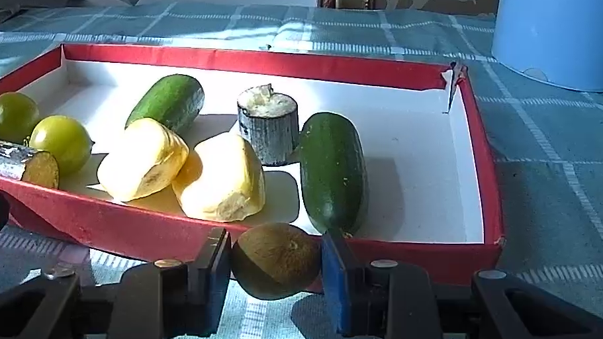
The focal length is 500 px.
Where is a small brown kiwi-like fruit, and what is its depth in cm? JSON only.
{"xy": [273, 259], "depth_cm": 13.6}
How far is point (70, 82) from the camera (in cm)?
38.5
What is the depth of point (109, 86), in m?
0.373
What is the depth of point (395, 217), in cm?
23.7
